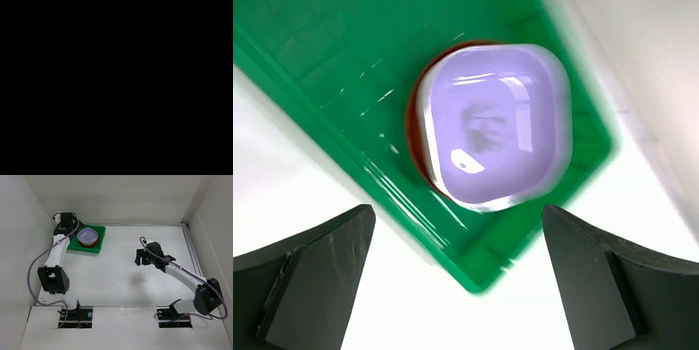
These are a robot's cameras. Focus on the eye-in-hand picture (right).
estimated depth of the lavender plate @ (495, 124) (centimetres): 33
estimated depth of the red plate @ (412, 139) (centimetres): 28
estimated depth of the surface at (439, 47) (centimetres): 31
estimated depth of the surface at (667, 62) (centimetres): 33
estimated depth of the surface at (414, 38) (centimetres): 30
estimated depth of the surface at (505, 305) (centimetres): 40
